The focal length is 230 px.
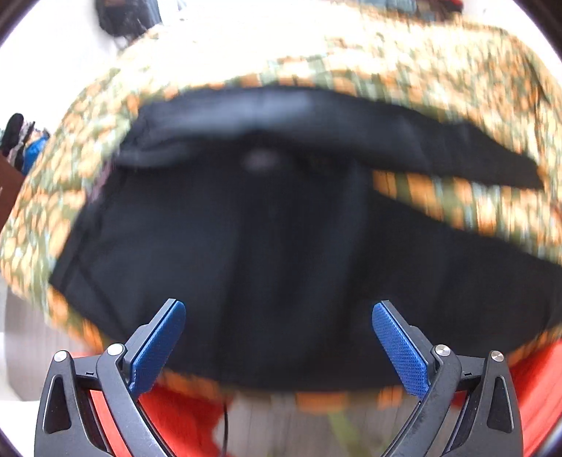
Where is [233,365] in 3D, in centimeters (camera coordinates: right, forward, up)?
(-3.7, 15.4, -10.9)

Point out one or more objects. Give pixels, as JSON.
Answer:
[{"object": "orange-patterned duvet", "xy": [445, 74]}, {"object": "floor", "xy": [288, 434]}]

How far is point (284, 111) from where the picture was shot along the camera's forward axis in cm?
25.7

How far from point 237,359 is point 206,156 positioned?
0.650 feet

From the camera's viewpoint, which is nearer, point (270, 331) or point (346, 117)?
point (270, 331)

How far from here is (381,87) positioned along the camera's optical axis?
335 mm

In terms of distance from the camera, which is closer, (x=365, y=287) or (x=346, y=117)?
(x=365, y=287)

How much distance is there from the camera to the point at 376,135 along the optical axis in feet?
0.830

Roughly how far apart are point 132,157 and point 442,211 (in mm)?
387

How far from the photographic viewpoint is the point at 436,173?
0.808 ft

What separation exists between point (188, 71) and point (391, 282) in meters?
0.506

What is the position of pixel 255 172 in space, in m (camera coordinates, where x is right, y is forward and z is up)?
(-0.025, 0.218, 0.055)

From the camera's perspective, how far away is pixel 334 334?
0.543ft

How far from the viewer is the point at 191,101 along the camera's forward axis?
11.78 inches

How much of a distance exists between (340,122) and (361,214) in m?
0.121

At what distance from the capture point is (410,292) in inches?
7.07

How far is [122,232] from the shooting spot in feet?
0.640

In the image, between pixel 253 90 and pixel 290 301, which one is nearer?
pixel 290 301
